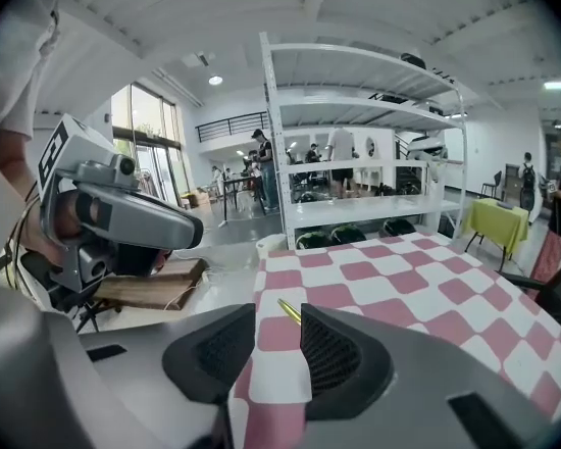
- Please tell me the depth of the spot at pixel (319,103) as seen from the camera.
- Roughly 0.82 m.
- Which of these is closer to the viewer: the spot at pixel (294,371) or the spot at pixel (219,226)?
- The spot at pixel (294,371).
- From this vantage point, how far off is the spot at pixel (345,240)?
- Roughly 1.33 m.
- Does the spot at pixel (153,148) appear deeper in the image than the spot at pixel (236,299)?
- Yes.
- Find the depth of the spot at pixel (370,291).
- Roughly 0.27 m.
